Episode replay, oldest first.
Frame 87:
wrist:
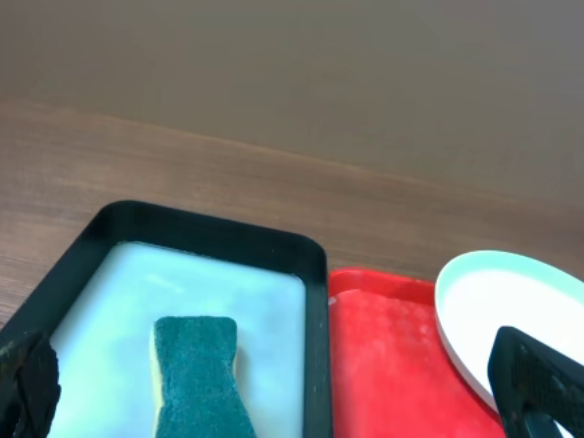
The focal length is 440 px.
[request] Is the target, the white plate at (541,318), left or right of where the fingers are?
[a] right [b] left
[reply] a
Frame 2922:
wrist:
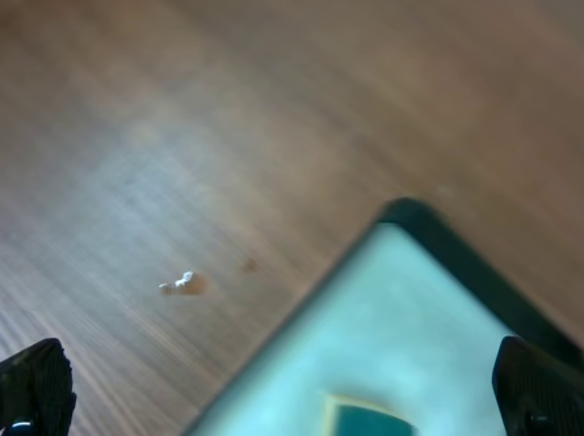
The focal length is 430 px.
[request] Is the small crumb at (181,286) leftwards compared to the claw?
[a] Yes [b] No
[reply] a
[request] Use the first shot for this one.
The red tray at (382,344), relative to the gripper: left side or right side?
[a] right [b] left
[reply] a
